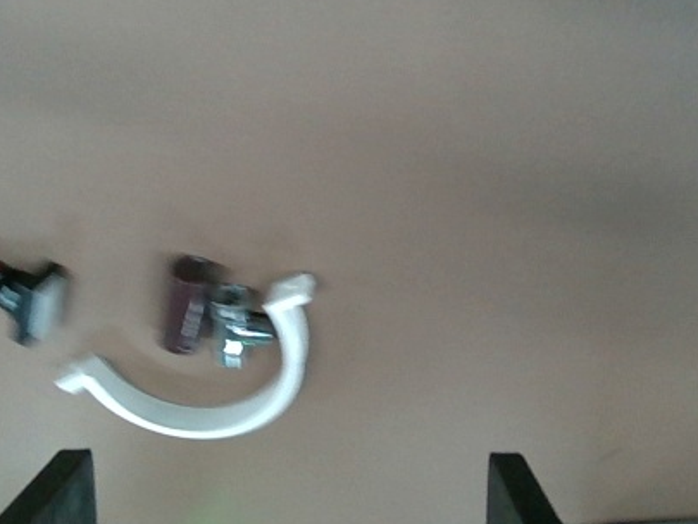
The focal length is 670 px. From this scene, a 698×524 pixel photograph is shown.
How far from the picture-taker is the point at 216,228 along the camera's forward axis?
41.8 centimetres

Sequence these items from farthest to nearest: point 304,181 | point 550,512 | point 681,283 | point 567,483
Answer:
point 567,483
point 681,283
point 304,181
point 550,512

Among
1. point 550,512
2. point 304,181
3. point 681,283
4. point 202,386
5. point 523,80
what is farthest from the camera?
point 202,386

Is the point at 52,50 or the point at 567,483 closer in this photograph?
the point at 52,50

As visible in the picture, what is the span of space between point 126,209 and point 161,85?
87 mm

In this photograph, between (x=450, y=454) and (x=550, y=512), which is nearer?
(x=550, y=512)

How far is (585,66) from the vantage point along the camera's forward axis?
0.353 metres

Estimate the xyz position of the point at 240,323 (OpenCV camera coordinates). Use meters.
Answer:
(-0.071, 0.040, 0.438)

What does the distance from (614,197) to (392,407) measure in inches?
8.45

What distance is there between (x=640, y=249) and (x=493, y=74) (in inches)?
5.78

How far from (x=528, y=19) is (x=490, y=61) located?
0.091ft

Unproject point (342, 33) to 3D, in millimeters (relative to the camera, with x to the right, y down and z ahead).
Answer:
(-4, -121, 350)

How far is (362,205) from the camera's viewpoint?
405 millimetres

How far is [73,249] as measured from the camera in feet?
1.417

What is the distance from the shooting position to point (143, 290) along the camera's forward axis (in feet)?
1.465

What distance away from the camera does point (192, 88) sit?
14.57 inches

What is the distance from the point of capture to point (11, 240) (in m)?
0.430

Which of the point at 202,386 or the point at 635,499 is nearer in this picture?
the point at 202,386

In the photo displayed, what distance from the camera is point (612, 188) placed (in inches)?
15.37

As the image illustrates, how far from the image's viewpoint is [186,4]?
34.5 cm

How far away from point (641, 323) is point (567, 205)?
0.346 ft

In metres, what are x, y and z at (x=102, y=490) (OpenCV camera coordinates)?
(-0.207, 0.191, 0.560)

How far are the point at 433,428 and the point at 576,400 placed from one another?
104 mm
